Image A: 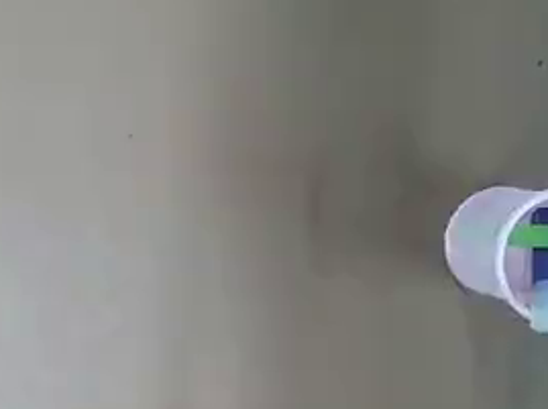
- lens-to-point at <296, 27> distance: 59 cm.
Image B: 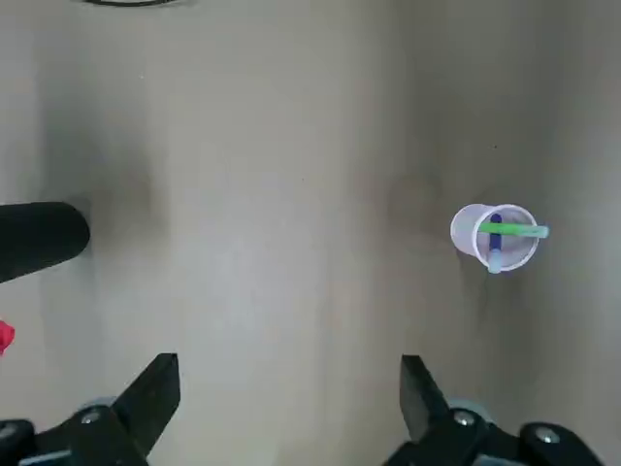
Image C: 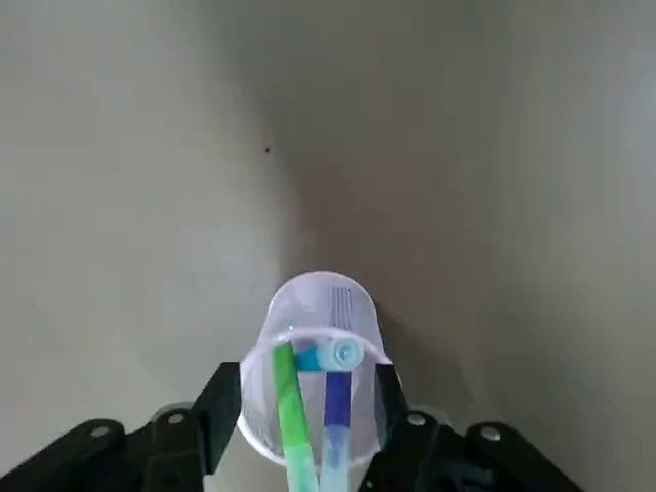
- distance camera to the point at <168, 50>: 25 cm.
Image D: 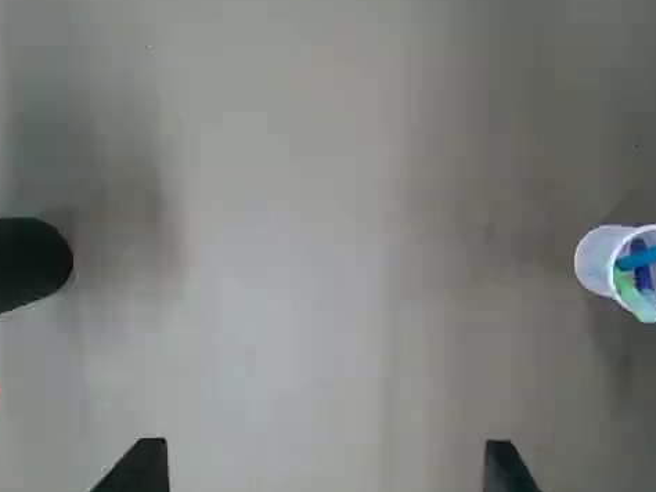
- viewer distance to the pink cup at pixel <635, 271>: 55 cm.
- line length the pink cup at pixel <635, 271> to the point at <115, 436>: 62 cm.
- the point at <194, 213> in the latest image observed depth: 62 cm.
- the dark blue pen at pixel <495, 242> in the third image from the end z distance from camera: 54 cm.
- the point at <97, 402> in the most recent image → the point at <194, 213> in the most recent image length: 26 cm.
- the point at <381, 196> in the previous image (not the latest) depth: 27 cm.
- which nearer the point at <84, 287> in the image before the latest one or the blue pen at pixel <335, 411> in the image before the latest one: The blue pen at pixel <335, 411> in the image before the latest one.
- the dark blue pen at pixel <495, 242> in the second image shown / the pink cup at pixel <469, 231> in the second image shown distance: 5 cm.
